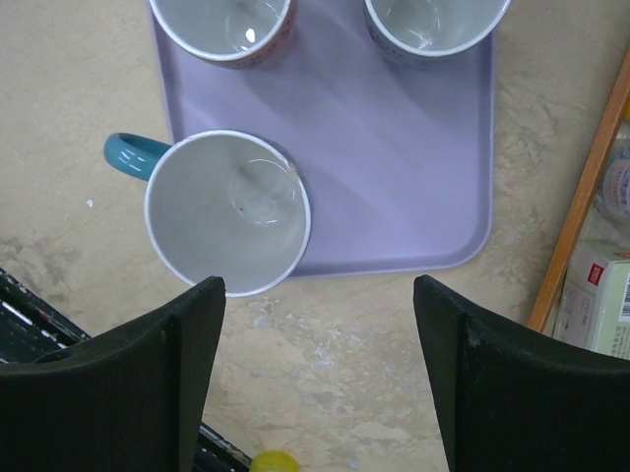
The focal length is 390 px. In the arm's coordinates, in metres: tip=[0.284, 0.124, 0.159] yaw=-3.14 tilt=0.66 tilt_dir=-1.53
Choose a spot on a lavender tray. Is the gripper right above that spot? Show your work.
Lavender tray: at (390, 147)
Where the gripper would land: (325, 218)
Offset right in the image ≈ 0.046 m
Offset up in the image ≈ 0.052 m
Image right, in the arm's axes = (cos(yaw), sin(yaw)) = (cos(-3.14), sin(-3.14)) = (-1.000, -0.002)
Image up, in the arm's axes = (-sin(yaw), cos(yaw)) = (0.002, -1.000)
Move = offset right × image right + offset up × image up = 0.046 × (-1.000, -0.002) + 0.052 × (0.002, -1.000) = (-0.046, -0.052) m
New position = tip + move = (0.284, 0.124) + (-0.046, -0.052) = (0.238, 0.072) m
Distance to move = √((-0.046)² + (-0.052)²) = 0.069 m
Lined up (within 0.02 m)? 0.069 ≥ 0.02, so no
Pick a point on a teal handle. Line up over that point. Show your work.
Teal handle: at (134, 154)
Where the gripper would land: (325, 218)
Offset right in the image ≈ -0.095 m
Offset up in the image ≈ 0.048 m
Image right, in the arm's axes = (cos(yaw), sin(yaw)) = (cos(-3.14), sin(-3.14)) = (-1.000, -0.002)
Image up, in the arm's axes = (-sin(yaw), cos(yaw)) = (0.002, -1.000)
Move = offset right × image right + offset up × image up = -0.095 × (-1.000, -0.002) + 0.048 × (0.002, -1.000) = (0.095, -0.048) m
New position = tip + move = (0.284, 0.124) + (0.095, -0.048) = (0.379, 0.076) m
Distance to move = √(0.095² + (-0.048)²) = 0.106 m
Already lined up (within 0.02 m)? 0.106 ≥ 0.02, so no
